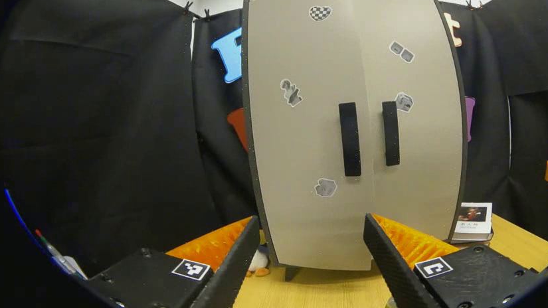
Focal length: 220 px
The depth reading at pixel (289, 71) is 0.388 metres.
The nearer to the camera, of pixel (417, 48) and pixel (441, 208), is pixel (417, 48).
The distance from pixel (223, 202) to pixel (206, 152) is 0.351 metres.
